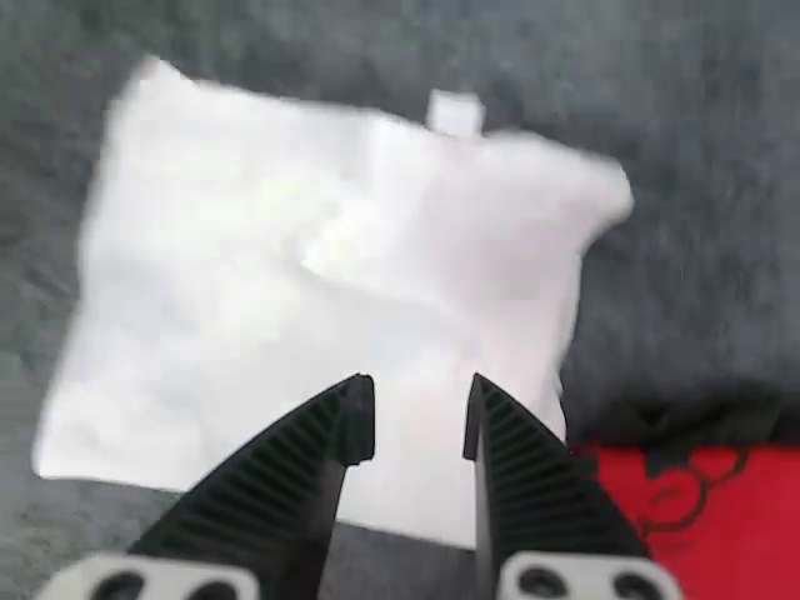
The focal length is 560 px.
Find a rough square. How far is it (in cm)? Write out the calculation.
Position in the image: (314, 276)
Edges: (78, 257), (568, 339)
Apparent size = √((568 - 78)² + (339 - 257)²) = 497 px
Real size ≈ 17.7 cm
Distance from the camera = focal length · real size / apparent size = 560 · 17.7 / 497 = 19.9 cm
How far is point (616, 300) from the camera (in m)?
0.213
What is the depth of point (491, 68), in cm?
19.1
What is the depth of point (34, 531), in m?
0.216
